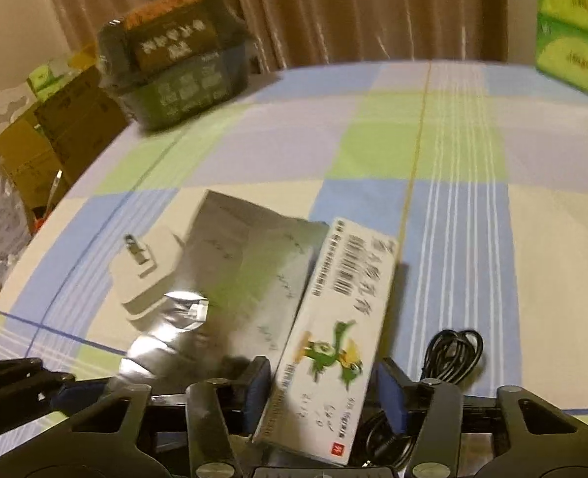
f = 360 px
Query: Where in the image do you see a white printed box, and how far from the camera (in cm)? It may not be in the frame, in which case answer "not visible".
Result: (339,321), 14.7 centimeters
